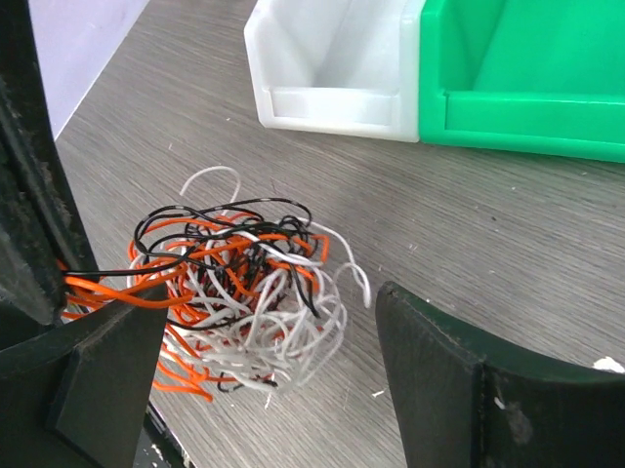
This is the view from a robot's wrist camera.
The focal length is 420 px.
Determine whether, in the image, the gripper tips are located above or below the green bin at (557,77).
In the image, the gripper tips are below the green bin at (557,77).
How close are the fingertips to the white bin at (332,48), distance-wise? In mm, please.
Looks like 258 millimeters.
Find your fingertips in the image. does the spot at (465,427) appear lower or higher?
In the image, the spot at (465,427) appears lower than the fingertips.
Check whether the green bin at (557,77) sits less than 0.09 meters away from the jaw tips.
no
